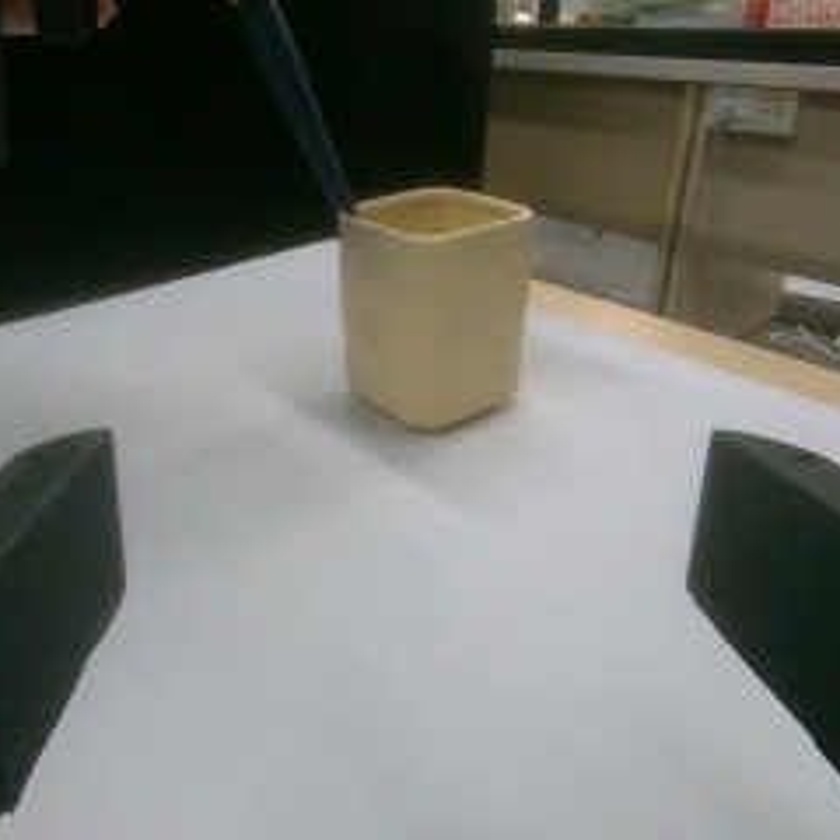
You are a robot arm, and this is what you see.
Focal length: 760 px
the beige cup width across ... 9.4 centimeters
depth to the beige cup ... 35.7 centimeters
